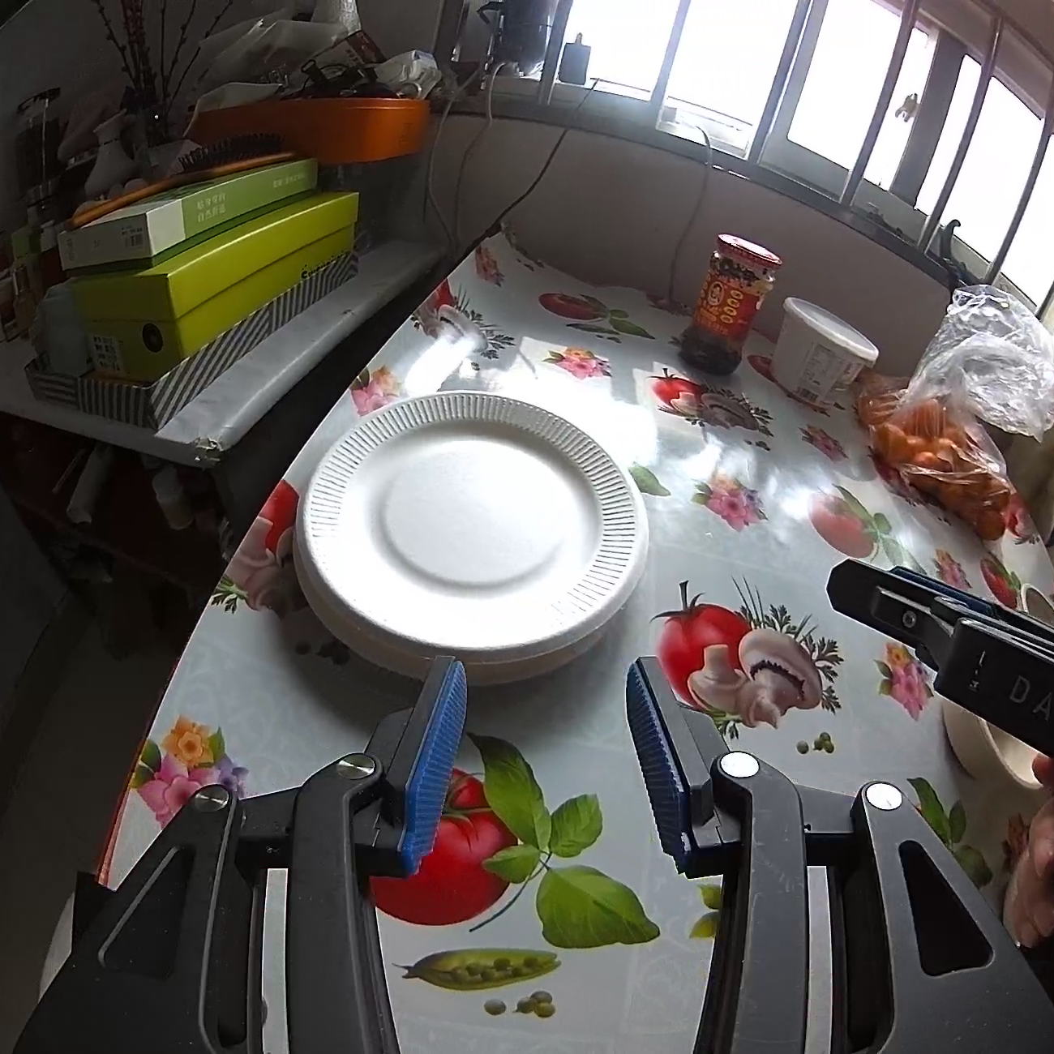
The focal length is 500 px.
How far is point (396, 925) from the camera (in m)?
0.138
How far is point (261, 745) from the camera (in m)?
0.171
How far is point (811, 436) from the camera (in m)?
0.422
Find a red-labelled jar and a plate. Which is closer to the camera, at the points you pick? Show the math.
Red-labelled jar: at (740, 272), depth ~ 37.6 cm
Plate: at (465, 524), depth ~ 25.0 cm
Comparison: 25.0 < 37.6
Closer to the camera: plate
